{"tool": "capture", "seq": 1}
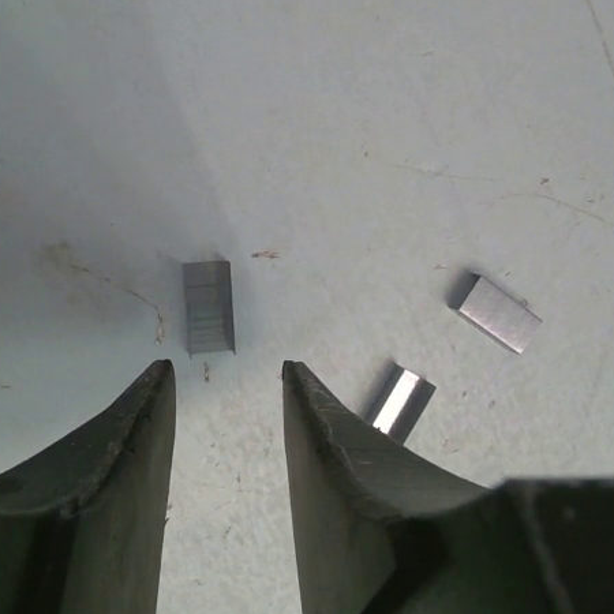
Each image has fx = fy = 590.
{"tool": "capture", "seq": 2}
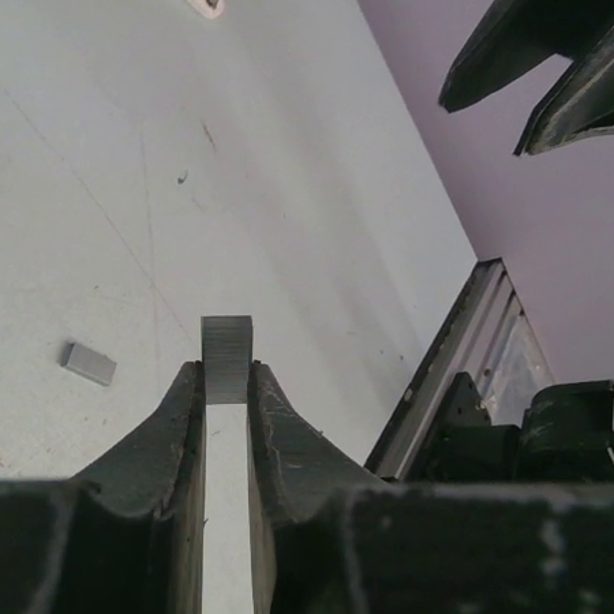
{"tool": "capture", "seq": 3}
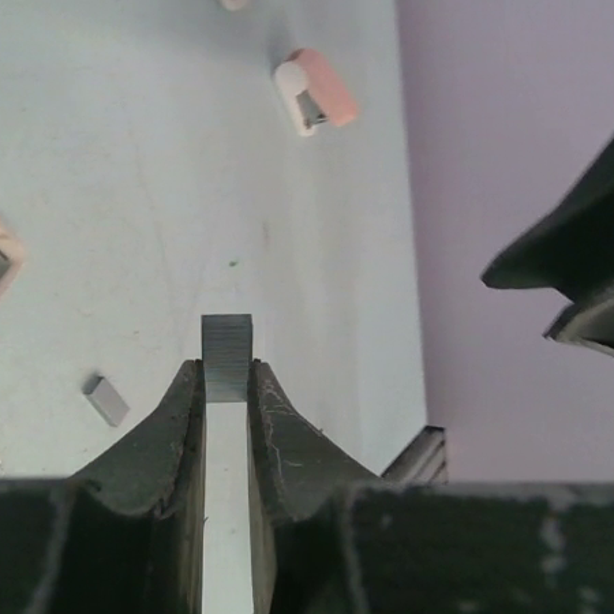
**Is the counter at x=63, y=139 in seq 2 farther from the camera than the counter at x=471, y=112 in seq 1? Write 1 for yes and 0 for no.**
1

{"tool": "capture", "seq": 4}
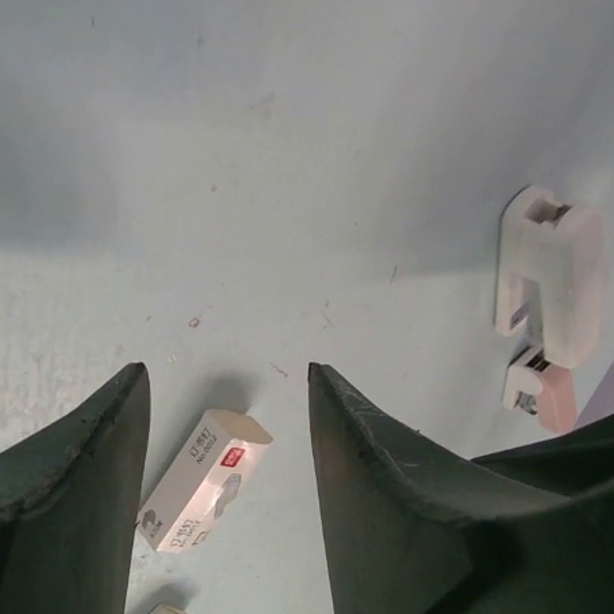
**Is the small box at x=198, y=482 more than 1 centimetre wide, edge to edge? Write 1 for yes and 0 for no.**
1

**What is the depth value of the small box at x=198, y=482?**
21.6 centimetres.

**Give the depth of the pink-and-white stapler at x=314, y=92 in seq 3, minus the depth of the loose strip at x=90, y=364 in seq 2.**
14.4 centimetres.

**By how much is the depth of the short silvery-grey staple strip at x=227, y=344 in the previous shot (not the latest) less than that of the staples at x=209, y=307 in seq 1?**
2.4 centimetres.

